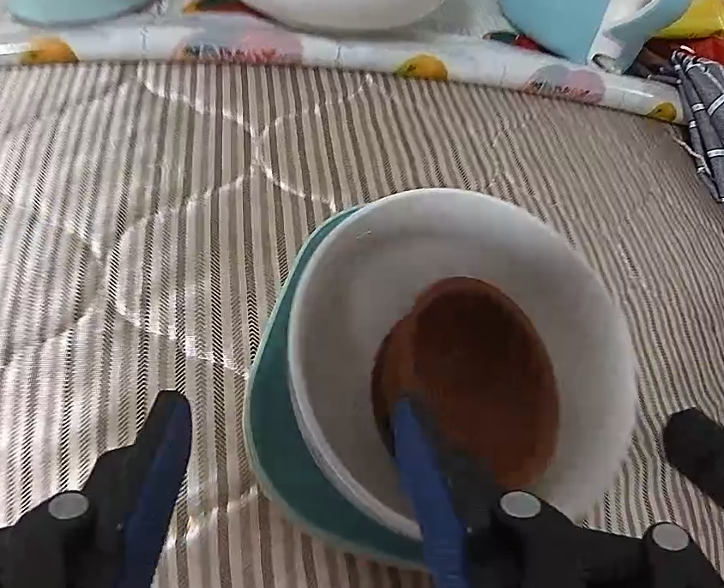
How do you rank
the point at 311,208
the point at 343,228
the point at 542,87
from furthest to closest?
1. the point at 542,87
2. the point at 311,208
3. the point at 343,228

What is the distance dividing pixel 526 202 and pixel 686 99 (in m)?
0.246

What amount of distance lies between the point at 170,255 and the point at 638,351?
0.848ft

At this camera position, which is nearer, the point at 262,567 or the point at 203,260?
the point at 262,567

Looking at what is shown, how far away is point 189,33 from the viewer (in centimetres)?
28.4

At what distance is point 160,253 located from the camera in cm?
23.0

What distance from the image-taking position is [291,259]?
0.247 meters

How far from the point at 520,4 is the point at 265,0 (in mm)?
242

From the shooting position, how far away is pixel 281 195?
0.265m

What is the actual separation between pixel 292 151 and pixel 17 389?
0.187m

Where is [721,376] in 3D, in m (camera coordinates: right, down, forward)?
(0.238, 0.056, 0.284)

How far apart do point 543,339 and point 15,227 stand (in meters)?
0.243

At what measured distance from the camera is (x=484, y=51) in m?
0.346

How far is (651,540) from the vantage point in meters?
0.073

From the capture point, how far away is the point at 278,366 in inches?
6.95

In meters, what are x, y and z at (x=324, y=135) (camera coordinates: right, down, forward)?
(-0.020, -0.091, 0.293)

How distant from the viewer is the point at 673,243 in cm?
33.3

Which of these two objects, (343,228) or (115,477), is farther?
(343,228)

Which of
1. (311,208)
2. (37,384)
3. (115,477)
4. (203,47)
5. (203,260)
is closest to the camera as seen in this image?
(115,477)

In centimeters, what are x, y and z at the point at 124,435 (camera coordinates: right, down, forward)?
(-9.2, 5.7, 18.7)

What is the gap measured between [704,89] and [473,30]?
21.5cm

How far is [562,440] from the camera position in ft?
0.566

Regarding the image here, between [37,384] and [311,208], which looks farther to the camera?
[311,208]
